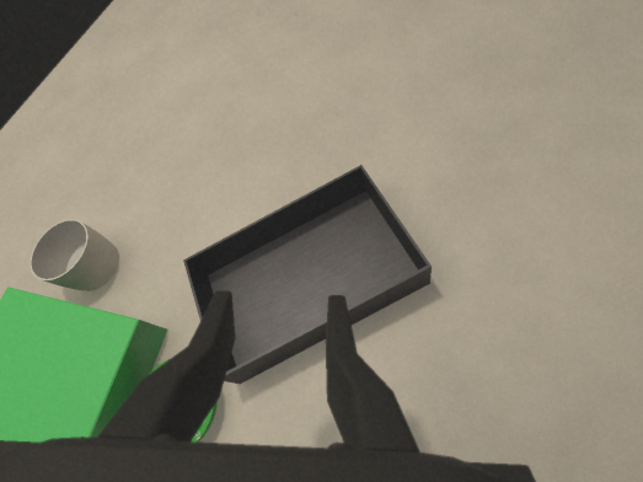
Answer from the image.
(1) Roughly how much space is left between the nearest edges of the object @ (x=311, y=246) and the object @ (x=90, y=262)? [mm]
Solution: 77
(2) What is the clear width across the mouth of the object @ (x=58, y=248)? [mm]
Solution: 45
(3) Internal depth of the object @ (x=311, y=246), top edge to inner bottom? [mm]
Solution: 30
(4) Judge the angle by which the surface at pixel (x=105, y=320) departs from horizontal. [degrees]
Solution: 0
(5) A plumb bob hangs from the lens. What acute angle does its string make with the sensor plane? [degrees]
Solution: 63
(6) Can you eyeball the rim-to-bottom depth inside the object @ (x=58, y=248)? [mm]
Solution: 29
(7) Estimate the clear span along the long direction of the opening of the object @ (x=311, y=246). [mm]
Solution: 128
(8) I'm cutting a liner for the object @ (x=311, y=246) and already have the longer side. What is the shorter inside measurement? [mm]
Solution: 76
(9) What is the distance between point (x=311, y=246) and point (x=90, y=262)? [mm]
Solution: 159
